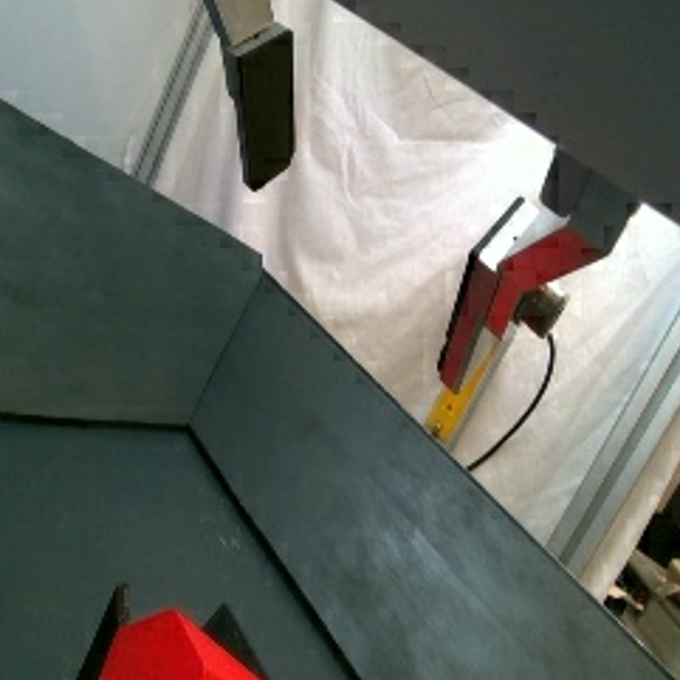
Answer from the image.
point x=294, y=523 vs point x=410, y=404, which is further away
point x=410, y=404
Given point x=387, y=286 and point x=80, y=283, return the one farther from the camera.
point x=387, y=286
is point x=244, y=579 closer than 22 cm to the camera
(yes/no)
No.
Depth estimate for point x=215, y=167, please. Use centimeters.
88.2
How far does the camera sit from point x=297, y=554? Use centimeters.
43.3
